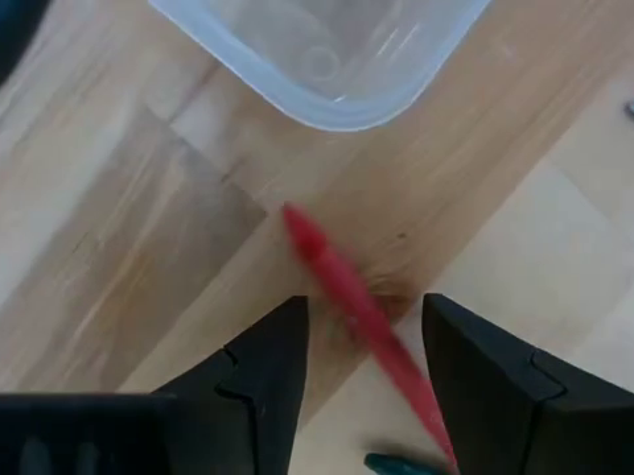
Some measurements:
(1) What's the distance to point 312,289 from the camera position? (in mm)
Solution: 104 millimeters
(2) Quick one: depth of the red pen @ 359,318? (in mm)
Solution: 104 millimeters
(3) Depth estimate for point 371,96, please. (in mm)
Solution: 100 millimeters
